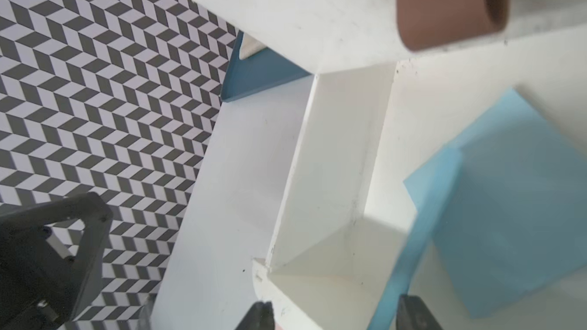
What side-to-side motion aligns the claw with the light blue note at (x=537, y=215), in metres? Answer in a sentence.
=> To line the gripper up with the light blue note at (x=537, y=215), it needs to move 0.096 m to the right.
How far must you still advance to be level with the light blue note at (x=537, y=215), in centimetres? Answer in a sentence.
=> The along-axis distance from the fingertips to the light blue note at (x=537, y=215) works out to 4.1 cm.
